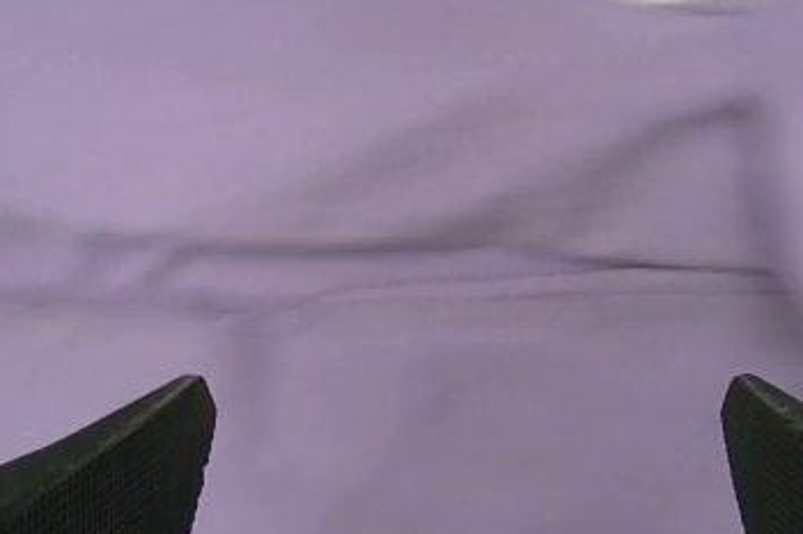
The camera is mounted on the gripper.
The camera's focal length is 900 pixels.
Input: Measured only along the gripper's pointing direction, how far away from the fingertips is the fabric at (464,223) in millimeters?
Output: approx. 100 mm
